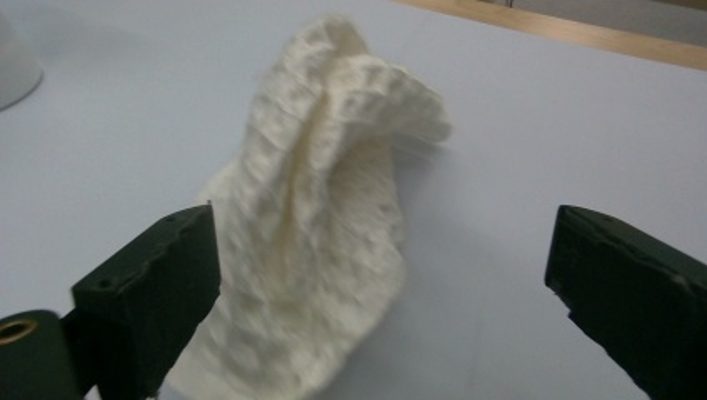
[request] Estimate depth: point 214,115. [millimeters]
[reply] Estimated at 255 millimeters.
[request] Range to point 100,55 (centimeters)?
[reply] Somewhere near 30.5 centimeters.
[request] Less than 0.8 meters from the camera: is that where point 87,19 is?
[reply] yes
